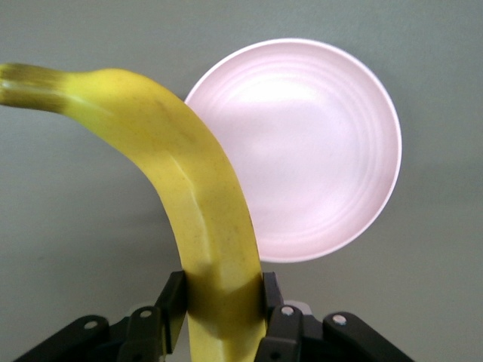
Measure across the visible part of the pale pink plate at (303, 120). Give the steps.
Actual span: about 18.6 cm
Edges: (260, 43), (354, 238)
Span in the image = sqrt((354 - 260)^2 + (238 - 43)^2) = 216 px
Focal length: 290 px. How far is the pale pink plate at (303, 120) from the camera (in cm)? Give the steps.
Distance = focal length * actual span / span in the image = 290 * 18.6 / 216 = 25.0 cm
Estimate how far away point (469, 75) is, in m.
0.241
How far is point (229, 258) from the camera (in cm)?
13.7
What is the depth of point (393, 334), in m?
0.321
